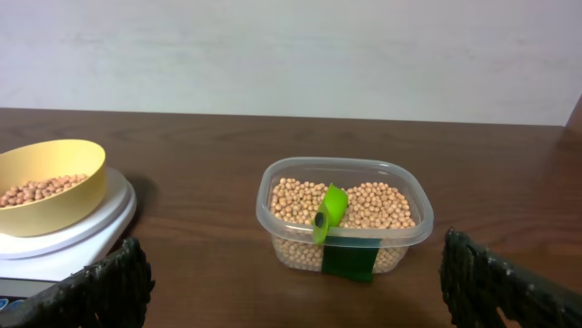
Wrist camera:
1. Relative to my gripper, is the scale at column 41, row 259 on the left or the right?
Left.
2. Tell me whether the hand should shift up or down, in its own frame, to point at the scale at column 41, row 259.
Down.
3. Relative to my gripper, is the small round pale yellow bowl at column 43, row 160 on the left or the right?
Left.
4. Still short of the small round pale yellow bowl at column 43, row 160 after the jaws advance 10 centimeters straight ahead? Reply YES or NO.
YES.
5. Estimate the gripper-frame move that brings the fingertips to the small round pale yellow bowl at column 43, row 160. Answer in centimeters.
Left by 27.1 centimeters / down by 6.1 centimeters / forward by 22.0 centimeters.
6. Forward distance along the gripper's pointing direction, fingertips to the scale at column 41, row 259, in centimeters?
Approx. 13.4 centimeters.
